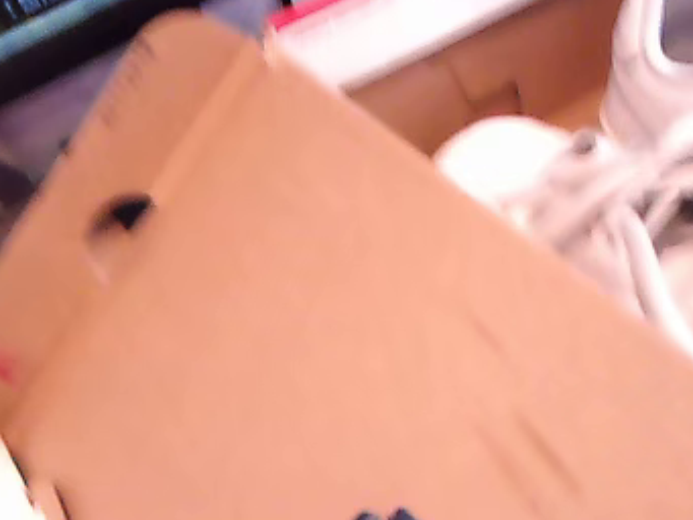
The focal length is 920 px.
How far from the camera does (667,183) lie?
0.915ft

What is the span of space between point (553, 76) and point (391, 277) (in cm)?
23.4

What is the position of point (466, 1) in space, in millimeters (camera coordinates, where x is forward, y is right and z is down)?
(418, 53, -114)

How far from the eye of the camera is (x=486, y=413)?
0.236 m

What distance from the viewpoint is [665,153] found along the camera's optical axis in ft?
0.915

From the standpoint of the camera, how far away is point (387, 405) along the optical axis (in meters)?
0.259

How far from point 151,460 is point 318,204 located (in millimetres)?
109

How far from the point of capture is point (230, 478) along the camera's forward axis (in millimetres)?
293

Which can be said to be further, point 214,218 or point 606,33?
point 606,33

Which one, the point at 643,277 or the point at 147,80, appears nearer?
the point at 643,277

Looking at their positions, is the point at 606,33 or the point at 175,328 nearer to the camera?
the point at 175,328

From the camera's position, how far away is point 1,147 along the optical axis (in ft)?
1.808

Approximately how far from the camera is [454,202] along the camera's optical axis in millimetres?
271

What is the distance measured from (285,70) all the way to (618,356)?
0.631 ft

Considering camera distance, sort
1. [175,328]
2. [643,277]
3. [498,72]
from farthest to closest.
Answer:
[498,72] → [175,328] → [643,277]

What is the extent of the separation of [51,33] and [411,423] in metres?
0.255

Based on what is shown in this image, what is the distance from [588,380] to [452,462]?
0.043m

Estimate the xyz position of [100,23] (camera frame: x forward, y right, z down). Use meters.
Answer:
(0.415, -0.107, -0.103)

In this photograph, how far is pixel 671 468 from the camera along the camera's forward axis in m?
0.197

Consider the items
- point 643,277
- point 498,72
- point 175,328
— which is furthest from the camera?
point 498,72

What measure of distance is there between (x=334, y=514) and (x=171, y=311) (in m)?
0.123

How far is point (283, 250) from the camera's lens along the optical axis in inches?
12.50

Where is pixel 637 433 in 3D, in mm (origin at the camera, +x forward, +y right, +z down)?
(206, 66, 40)
